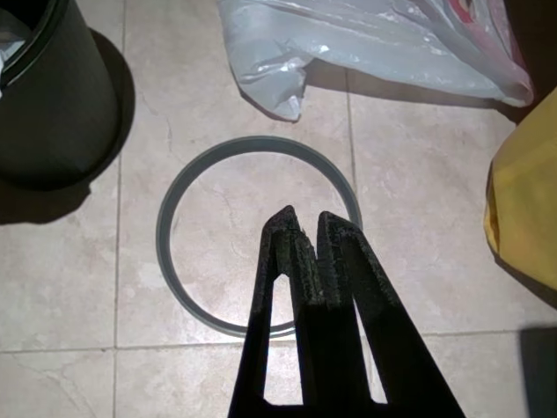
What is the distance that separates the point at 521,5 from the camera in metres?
0.77

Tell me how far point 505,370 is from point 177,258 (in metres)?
0.41

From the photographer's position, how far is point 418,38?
0.70m

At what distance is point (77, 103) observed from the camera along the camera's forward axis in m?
0.60

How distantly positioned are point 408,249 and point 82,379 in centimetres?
41.8

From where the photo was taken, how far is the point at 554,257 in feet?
1.94

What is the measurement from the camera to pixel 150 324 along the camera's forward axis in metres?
0.66

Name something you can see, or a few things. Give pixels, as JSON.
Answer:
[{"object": "hoop", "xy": [259, 142]}]

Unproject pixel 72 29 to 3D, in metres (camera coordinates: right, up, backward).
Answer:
(-0.194, 0.169, -0.541)

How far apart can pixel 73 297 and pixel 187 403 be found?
0.19 m

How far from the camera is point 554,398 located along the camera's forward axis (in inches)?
24.58

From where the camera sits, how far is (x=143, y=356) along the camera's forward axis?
65.0 centimetres

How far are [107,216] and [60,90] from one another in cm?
19.2

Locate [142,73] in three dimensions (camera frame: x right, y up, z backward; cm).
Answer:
(-18.0, 17.8, -75.6)

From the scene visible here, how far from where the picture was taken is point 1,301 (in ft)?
2.22
